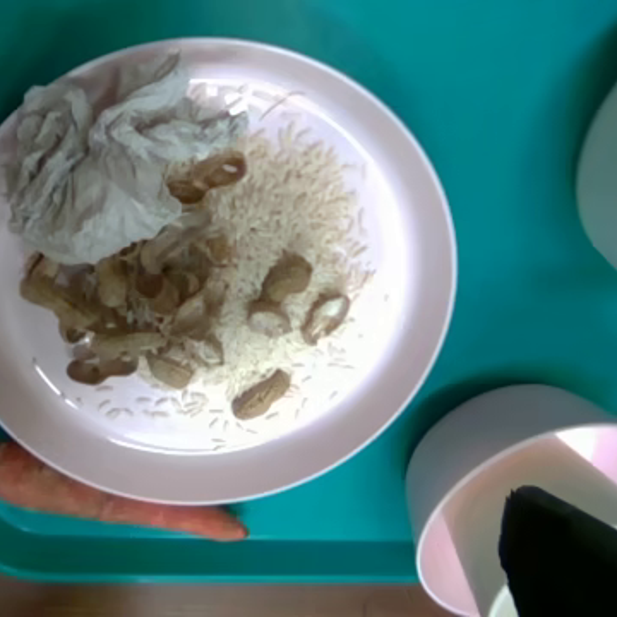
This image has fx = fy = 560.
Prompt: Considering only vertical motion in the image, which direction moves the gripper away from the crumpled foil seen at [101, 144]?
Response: Down.

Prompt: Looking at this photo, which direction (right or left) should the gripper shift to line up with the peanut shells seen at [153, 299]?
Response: Left.

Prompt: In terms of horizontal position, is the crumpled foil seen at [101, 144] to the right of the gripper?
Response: Nope.

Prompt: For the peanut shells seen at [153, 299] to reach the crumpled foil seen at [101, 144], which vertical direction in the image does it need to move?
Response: Up.

